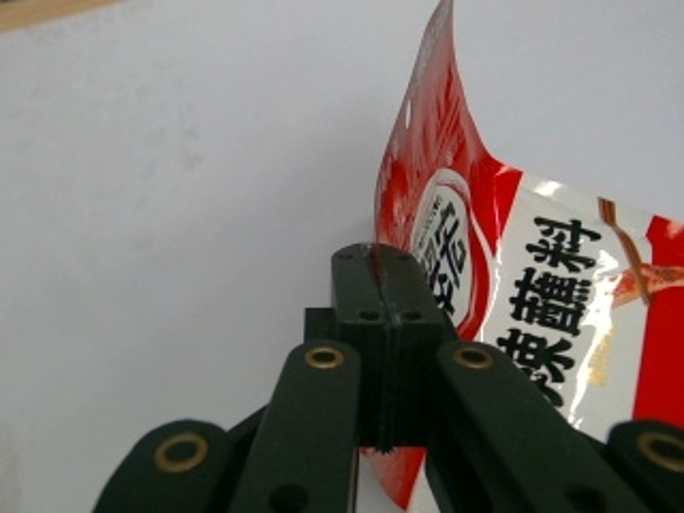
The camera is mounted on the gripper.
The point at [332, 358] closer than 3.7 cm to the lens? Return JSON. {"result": false}
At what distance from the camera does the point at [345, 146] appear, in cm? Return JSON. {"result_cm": 25.8}
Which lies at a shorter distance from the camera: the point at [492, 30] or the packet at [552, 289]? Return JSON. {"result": "packet at [552, 289]"}
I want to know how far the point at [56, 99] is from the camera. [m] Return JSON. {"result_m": 0.270}
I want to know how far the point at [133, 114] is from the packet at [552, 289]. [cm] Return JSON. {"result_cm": 24.2}
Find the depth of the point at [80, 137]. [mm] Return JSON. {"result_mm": 253}
